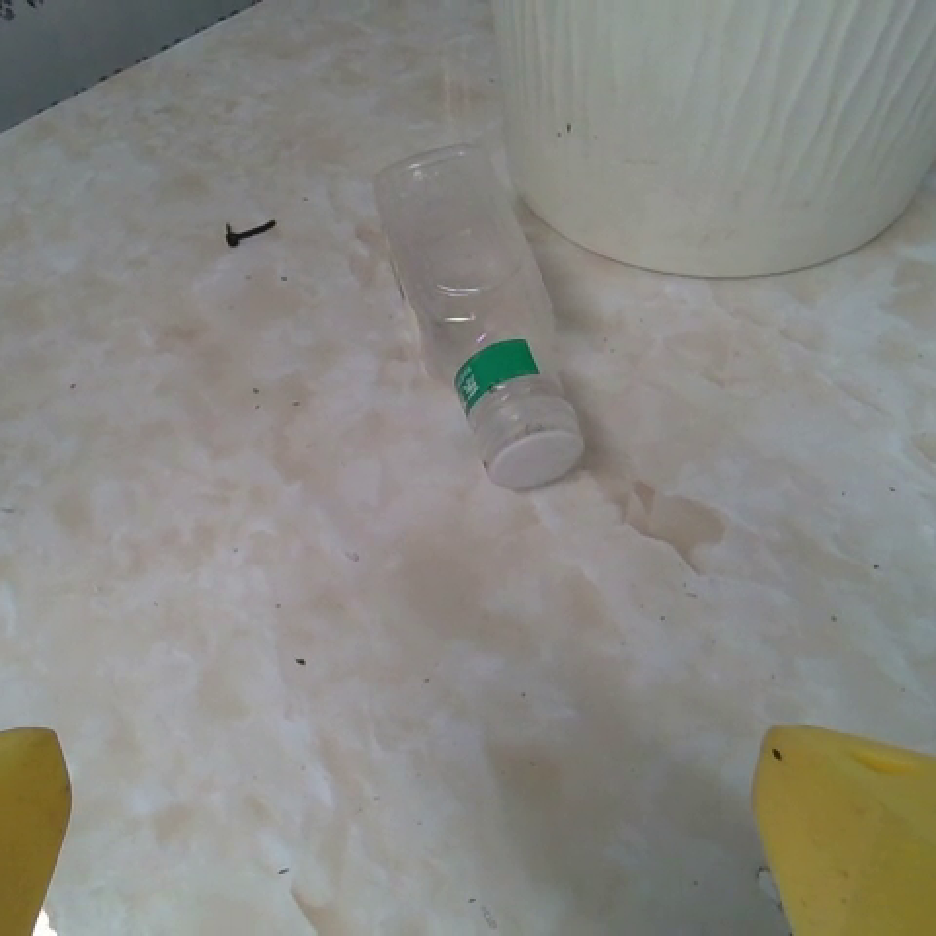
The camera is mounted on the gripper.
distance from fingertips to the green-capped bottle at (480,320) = 24 cm.
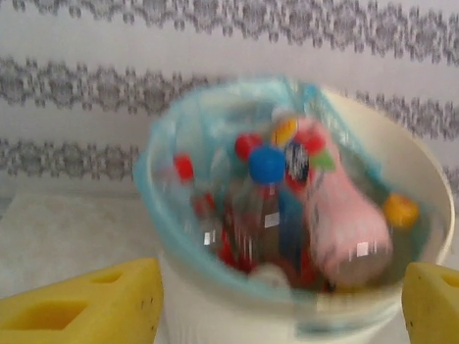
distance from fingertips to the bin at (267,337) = 20 cm.
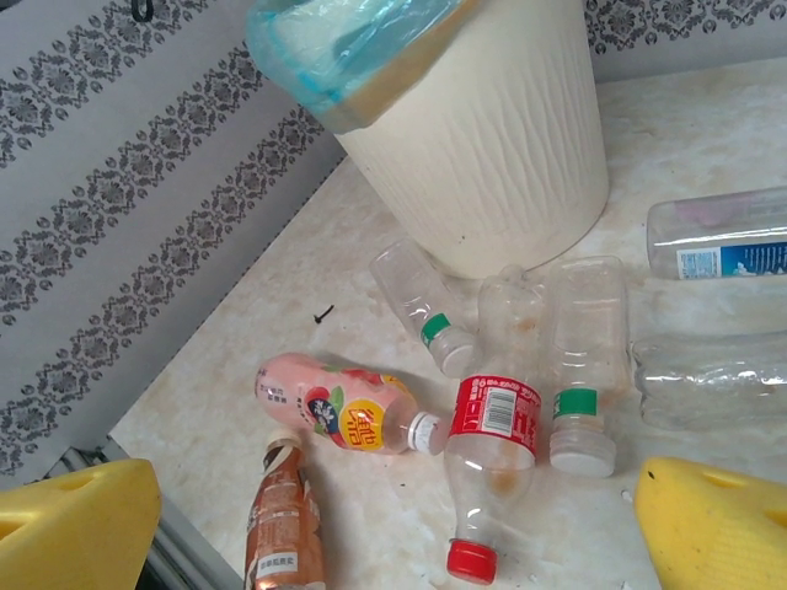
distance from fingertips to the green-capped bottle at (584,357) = 29 cm.
